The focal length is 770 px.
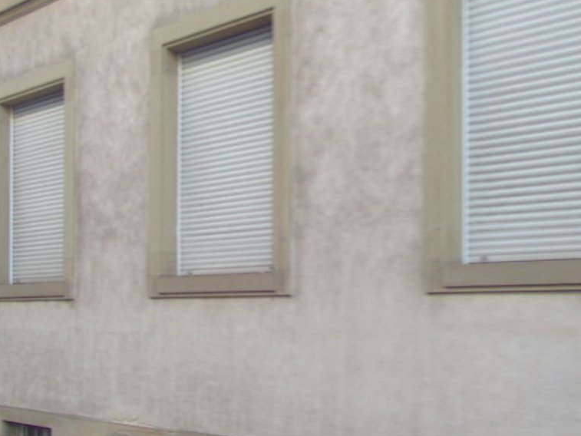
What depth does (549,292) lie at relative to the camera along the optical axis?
4610mm

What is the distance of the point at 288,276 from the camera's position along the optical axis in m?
5.90

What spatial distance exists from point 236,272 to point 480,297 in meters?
2.13

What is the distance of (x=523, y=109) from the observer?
5039mm

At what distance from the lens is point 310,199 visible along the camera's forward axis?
5.83m

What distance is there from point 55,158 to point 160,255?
7.32ft

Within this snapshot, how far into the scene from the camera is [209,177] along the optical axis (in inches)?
270

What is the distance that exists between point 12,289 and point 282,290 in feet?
12.7

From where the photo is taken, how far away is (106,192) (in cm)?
749

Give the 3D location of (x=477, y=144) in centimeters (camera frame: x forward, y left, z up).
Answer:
(518, -126, 47)

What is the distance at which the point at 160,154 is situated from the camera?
276 inches

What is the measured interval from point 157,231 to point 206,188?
1.92 feet

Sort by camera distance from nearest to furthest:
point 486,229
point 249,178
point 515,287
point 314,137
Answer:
1. point 515,287
2. point 486,229
3. point 314,137
4. point 249,178

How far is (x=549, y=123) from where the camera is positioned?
192 inches

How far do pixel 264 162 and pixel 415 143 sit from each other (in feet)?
5.13

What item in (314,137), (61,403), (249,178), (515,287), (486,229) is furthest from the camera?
(61,403)

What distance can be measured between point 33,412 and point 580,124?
6140mm

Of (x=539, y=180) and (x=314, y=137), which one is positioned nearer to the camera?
(x=539, y=180)

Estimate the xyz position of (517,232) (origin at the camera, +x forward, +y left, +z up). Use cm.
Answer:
(493, -147, -9)

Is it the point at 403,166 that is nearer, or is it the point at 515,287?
the point at 515,287

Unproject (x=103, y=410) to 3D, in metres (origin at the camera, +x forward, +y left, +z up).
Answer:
(7.26, 1.80, -1.80)

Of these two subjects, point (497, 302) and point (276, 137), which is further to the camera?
point (276, 137)

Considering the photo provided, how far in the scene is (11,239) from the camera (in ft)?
29.2
